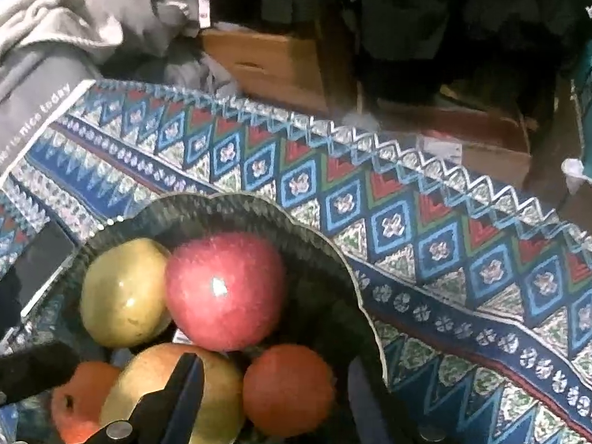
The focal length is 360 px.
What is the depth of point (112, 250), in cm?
20.9
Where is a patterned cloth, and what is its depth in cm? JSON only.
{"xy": [518, 333], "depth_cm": 14.7}
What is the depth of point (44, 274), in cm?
28.8
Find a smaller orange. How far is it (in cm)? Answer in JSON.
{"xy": [287, 395], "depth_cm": 15.8}
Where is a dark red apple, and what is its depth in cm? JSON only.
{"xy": [226, 280], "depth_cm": 16.3}
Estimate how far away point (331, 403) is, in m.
0.162
